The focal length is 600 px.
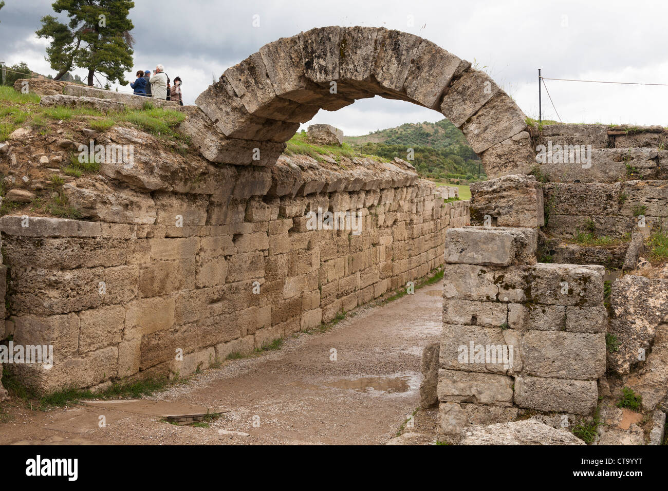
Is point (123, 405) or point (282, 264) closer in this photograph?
point (123, 405)

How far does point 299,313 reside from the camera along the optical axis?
11.4 metres

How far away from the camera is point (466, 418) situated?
5.46m

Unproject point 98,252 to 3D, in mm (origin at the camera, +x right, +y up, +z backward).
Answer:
(-2575, -76, -6578)

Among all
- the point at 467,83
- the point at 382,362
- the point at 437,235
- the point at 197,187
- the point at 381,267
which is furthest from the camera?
the point at 437,235

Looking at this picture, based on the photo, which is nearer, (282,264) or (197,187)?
(197,187)

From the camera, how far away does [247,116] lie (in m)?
7.67

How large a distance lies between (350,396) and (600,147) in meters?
4.42

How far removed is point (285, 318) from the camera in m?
10.9

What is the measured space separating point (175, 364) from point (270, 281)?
2.67m

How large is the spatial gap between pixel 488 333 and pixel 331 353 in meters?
4.99

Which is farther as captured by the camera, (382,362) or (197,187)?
(382,362)

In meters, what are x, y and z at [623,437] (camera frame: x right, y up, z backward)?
(2.43, -1.62, -5.05)

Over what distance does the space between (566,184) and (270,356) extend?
5.30 meters

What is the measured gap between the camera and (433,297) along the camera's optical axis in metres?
16.1

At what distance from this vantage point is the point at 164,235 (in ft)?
25.3

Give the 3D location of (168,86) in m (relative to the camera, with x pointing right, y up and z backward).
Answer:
(-3.46, 3.33, -12.59)

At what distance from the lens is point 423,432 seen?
5926 millimetres

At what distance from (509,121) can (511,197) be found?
33.5 inches

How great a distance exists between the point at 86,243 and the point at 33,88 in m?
3.68

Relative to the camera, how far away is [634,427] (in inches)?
201

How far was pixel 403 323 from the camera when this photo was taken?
1270 cm

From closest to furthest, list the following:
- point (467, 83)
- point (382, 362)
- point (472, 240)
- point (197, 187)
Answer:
1. point (472, 240)
2. point (467, 83)
3. point (197, 187)
4. point (382, 362)
